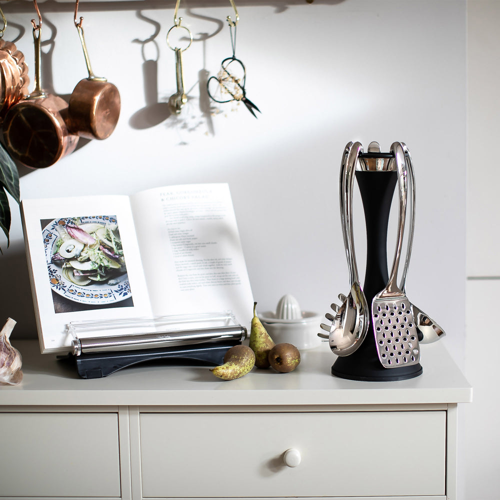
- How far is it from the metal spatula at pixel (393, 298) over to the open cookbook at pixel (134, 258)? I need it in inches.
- 17.9 inches
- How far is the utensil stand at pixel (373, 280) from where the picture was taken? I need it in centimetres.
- 121.9 centimetres
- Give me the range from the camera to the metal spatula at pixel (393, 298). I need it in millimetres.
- 1195 millimetres
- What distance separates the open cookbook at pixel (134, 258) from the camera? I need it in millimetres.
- 1370 millimetres
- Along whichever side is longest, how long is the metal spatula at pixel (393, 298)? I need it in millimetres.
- 337 millimetres
